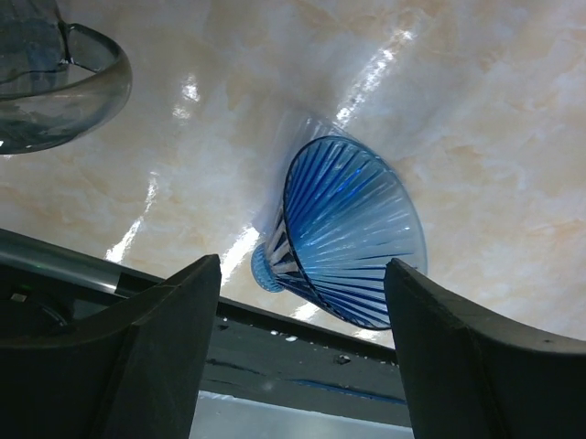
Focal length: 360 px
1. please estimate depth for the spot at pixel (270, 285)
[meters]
0.21
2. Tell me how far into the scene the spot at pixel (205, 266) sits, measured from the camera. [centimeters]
13
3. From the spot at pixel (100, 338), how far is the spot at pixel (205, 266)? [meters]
0.06
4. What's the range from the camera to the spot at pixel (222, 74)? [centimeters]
16
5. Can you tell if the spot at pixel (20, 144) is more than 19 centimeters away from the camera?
Nope.
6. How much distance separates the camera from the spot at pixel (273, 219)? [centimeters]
22
